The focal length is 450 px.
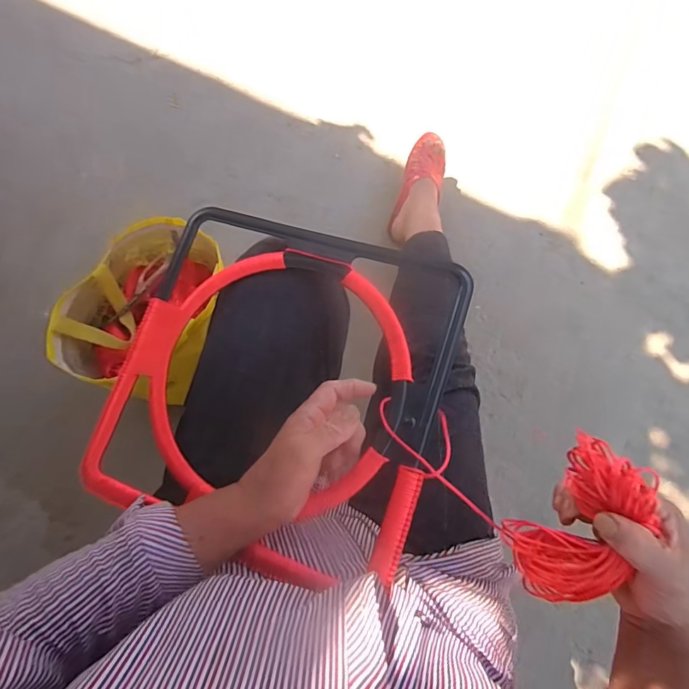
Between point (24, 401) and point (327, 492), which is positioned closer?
point (327, 492)

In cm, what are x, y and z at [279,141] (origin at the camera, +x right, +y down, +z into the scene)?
(-14.6, -45.9, 101.5)

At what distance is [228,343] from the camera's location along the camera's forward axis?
0.465m

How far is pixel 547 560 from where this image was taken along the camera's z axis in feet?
1.228

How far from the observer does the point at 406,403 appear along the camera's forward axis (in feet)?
1.383

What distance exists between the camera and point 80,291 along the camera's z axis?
69.7 cm

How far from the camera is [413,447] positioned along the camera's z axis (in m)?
0.405

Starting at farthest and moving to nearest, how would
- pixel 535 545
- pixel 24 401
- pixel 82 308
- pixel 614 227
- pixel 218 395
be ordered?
pixel 614 227, pixel 24 401, pixel 82 308, pixel 218 395, pixel 535 545

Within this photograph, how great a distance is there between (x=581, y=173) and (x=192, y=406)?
3.229 ft

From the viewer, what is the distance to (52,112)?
1023mm

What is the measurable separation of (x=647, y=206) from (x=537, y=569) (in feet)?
3.175

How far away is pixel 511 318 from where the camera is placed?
36.83 inches

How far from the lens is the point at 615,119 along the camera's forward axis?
1.027 m

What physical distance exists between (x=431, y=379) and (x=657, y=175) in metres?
0.971

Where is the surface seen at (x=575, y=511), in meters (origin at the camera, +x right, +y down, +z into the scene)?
(0.186, 0.134, 0.363)

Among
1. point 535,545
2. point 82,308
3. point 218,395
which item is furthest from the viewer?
point 82,308

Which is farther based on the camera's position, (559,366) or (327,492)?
(559,366)

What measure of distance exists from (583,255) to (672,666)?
0.821m

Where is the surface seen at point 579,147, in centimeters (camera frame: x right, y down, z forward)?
(54.3, -45.7, 104.4)

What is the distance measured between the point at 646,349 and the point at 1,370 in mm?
1292

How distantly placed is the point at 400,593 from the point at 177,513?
0.636ft

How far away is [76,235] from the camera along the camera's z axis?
3.340 feet
